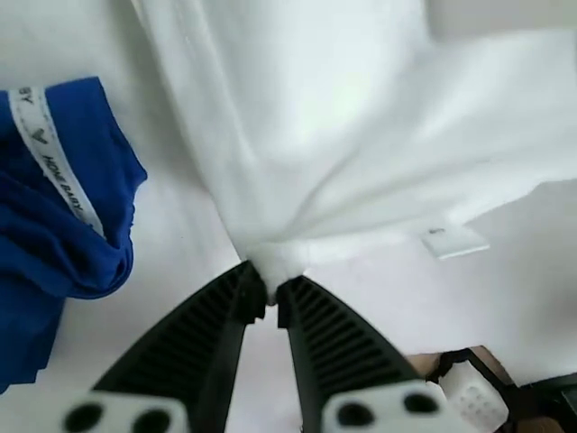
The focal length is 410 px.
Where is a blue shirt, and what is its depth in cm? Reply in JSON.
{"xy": [54, 234], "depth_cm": 15.5}
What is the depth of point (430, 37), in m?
0.15
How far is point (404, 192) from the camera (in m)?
0.17
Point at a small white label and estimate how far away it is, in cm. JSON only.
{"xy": [455, 242], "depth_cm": 20.3}
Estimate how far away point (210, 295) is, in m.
0.12
